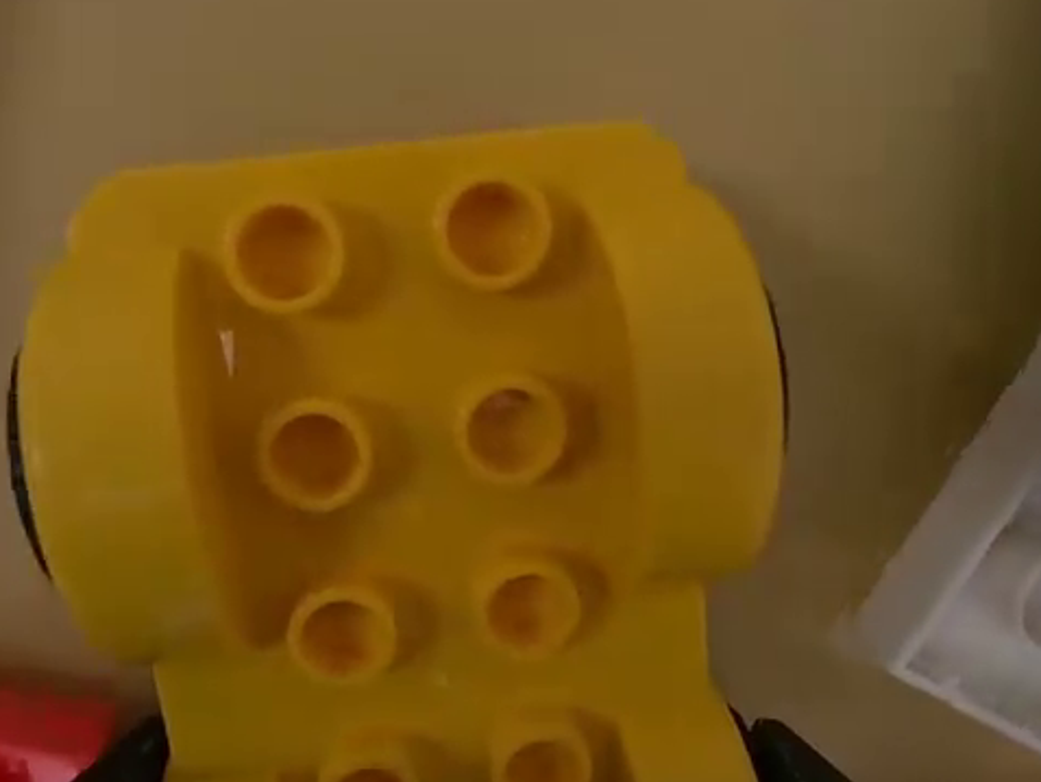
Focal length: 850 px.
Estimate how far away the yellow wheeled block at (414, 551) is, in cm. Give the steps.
Real size ≈ 5.1 cm
Endpoints: (44, 551), (754, 551)
Size in the image = 754 − 44 = 710 px
Distance from the camera = focal length × real size / size in the image = 850 × 5.1 / 710 = 6.1 cm
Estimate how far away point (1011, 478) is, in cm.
8.4
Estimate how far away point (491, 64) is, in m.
0.086
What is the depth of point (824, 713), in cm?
10.7
